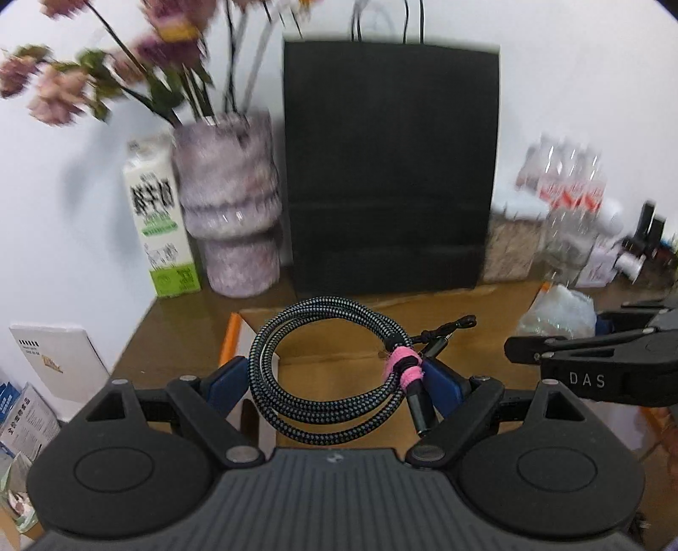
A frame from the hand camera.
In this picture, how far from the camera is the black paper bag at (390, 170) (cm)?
34.8 cm

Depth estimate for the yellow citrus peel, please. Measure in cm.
I can't tell, because I don't see any yellow citrus peel.

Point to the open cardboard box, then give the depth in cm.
(348, 335), 31.4 cm

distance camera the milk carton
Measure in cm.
37.7 cm

